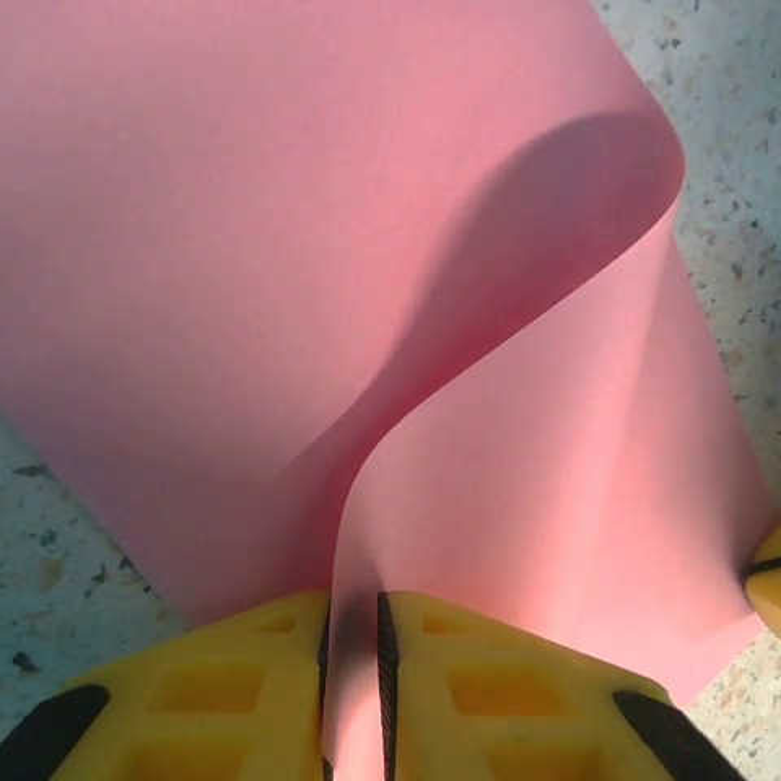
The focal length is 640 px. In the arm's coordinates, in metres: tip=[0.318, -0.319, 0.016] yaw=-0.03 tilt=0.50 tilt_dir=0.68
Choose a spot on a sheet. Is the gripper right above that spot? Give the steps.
Sheet: pixel (207, 244)
Where the gripper would land: (356, 617)
Error right in the image ≈ -0.020 m
Error up in the image ≈ 0.053 m
Image right, in the arm's axes = (cos(yaw), sin(yaw)) = (cos(-0.03), sin(-0.03)) = (1.000, -0.030)
Image up, in the arm's axes = (-sin(yaw), cos(yaw)) = (0.030, 1.000)
Move = error right × image right + error up × image up = -0.020 × (1.000, -0.030) + 0.053 × (0.030, 1.000) = (-0.018, 0.054) m
Goal = tip + move = (0.318, -0.319) + (-0.018, 0.054) = (0.300, -0.265) m
Length of the move = √((-0.018)² + 0.054²) = 0.057 m
Lined up (within 0.02 m)? 0.057 ≥ 0.02, so no
